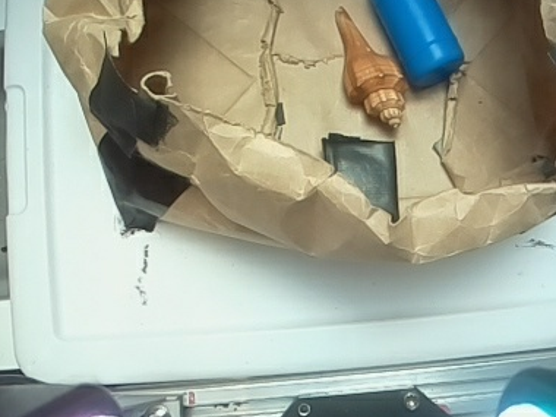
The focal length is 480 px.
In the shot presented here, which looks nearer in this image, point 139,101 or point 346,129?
point 139,101

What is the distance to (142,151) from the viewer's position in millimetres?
197

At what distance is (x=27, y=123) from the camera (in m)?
0.312

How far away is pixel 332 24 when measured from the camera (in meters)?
0.304

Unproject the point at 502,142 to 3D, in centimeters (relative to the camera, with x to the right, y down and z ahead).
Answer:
(13.5, -4.0, 28.6)

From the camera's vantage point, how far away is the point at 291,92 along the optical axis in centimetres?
29.9

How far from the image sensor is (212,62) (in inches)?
11.88

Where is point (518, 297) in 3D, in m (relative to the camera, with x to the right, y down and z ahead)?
(0.142, 0.052, 0.273)

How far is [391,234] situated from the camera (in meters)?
0.177

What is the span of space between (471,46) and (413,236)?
177mm

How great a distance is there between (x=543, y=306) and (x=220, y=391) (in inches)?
7.80

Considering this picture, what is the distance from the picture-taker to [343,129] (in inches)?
11.58

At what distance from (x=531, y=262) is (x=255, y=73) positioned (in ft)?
0.659

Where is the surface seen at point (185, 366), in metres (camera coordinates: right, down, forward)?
(-0.056, 0.093, 0.282)

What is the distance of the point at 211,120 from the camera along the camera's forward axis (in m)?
0.178

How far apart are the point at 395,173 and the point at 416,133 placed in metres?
0.035

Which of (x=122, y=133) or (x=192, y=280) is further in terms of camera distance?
(x=192, y=280)

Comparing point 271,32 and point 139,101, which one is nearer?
point 139,101

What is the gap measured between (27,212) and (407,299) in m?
0.240

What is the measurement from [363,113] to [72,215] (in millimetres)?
190

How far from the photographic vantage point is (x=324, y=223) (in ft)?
0.594
